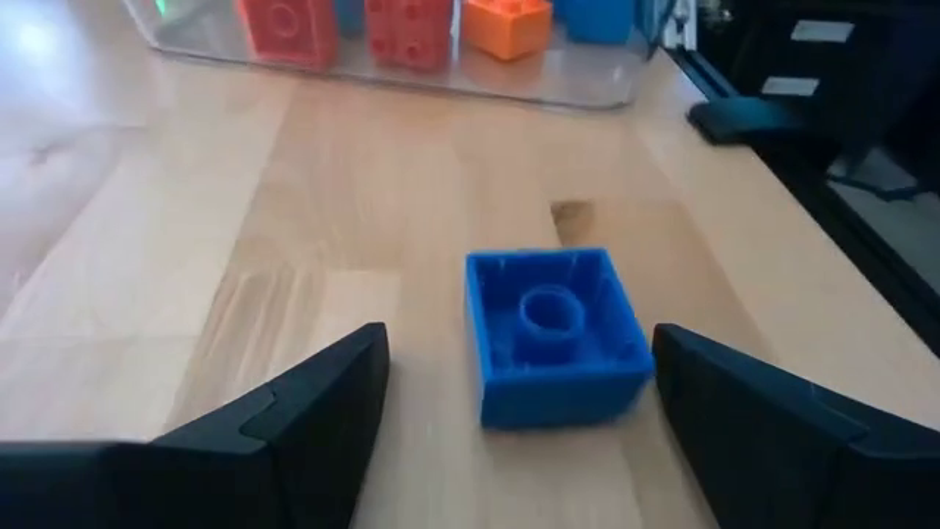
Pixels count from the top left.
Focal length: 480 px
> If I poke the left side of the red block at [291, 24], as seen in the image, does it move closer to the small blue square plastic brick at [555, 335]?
yes
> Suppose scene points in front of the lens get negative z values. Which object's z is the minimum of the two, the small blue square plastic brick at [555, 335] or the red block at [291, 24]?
the red block
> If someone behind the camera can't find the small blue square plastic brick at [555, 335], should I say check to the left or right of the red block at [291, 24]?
right
